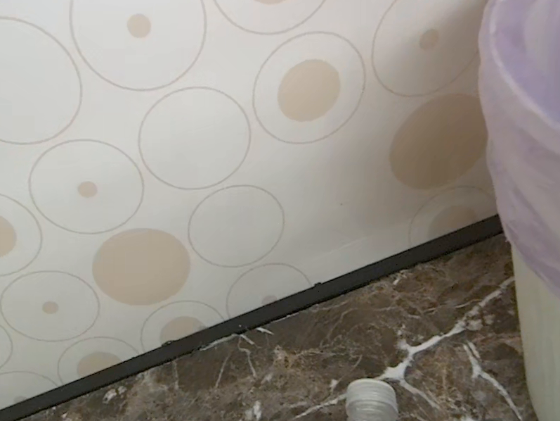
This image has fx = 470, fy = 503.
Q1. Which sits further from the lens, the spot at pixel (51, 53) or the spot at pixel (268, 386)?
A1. The spot at pixel (268, 386), I'd say.

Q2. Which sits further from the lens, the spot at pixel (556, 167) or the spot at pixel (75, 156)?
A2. The spot at pixel (75, 156), I'd say.

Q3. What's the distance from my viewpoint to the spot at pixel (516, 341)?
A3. Somewhere near 44.7 cm.

